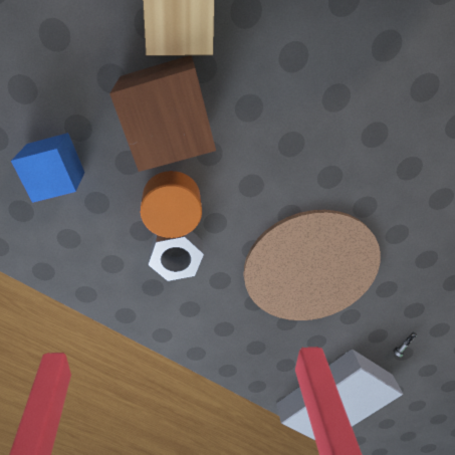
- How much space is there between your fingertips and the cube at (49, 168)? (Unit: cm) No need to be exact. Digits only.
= 14
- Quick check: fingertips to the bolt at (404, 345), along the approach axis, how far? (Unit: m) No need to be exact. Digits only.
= 0.14
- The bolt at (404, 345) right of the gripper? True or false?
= True
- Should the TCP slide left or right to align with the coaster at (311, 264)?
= right
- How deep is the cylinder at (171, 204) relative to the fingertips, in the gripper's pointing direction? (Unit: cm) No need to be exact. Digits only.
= 13
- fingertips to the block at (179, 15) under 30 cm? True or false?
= True
